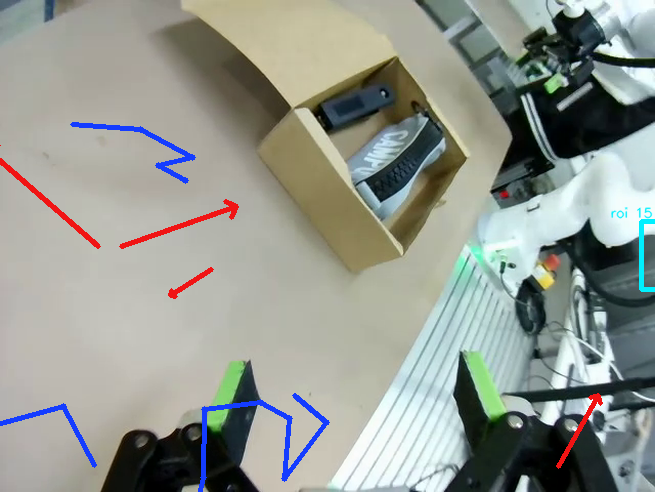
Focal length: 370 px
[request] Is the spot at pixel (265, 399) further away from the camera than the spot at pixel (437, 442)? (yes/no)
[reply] no
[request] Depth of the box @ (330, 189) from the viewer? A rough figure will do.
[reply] 37 centimetres
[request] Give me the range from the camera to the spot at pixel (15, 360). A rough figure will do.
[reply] 22 centimetres
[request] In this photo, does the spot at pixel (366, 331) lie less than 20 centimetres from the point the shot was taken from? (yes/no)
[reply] no
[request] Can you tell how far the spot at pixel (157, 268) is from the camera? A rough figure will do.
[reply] 31 centimetres
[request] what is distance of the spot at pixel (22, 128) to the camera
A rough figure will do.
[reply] 25 centimetres
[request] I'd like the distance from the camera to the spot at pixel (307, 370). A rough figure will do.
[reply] 37 centimetres
